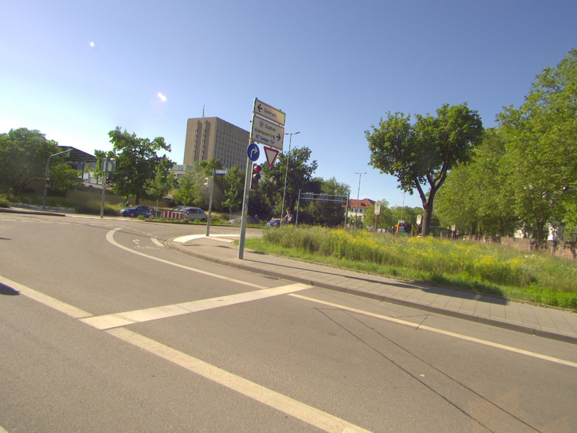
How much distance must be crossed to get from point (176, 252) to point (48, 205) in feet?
121

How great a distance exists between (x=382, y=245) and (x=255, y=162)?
7.49 m

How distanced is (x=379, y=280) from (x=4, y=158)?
45322mm

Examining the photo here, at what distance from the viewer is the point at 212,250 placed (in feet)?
44.7

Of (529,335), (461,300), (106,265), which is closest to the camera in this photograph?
(529,335)

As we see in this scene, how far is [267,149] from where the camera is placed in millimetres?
12475

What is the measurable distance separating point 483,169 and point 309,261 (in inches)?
1325

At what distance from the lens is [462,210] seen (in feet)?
177

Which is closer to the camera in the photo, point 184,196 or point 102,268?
point 102,268

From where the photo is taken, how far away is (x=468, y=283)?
35.1ft

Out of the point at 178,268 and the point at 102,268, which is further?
the point at 178,268

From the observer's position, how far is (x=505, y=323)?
7.45 m

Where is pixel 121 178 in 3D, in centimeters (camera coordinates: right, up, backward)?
(-2374, 516, -5013)

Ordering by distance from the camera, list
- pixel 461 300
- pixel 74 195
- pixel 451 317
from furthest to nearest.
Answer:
pixel 74 195, pixel 461 300, pixel 451 317

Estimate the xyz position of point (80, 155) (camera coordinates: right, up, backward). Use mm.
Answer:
(-43547, 12268, -73922)

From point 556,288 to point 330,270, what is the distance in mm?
6793

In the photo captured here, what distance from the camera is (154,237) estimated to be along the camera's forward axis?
16.6 meters

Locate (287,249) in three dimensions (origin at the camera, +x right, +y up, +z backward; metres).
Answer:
(-0.02, -1.35, -14.81)

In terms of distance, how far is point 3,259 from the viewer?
7.57 m

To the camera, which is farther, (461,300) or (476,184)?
(476,184)

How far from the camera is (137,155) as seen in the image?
53.3 meters

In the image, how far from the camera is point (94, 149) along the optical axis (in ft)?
164

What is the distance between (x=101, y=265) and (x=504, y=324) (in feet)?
30.1
